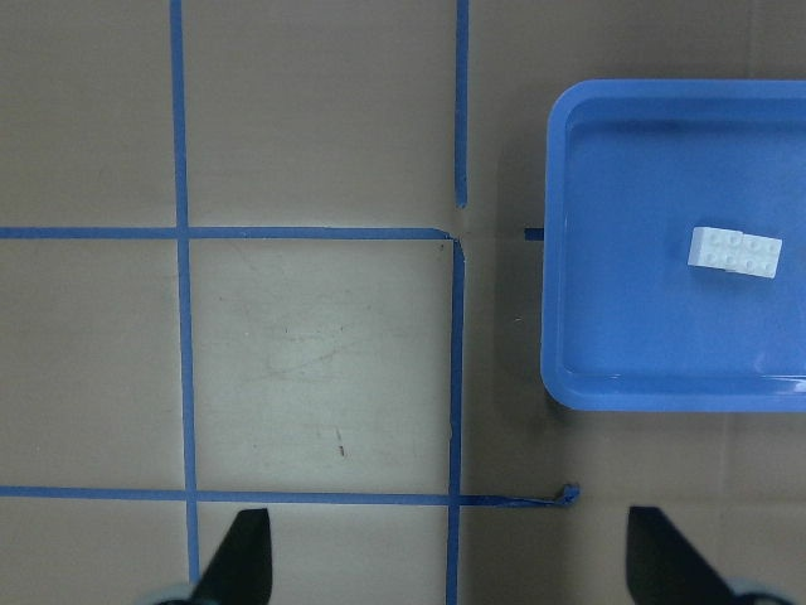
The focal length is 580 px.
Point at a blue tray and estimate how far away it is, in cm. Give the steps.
Position in the image: (656, 158)
Opposite edges: (673, 81), (673, 410)
Span in pixels = 410 - 81 = 329 px
True span ≈ 26.3 cm
Distance = focal length × true span / span in pixels = 580 × 26.3 / 329 = 46.4 cm
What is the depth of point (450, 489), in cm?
53.0
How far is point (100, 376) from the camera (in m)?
0.53
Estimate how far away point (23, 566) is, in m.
0.55
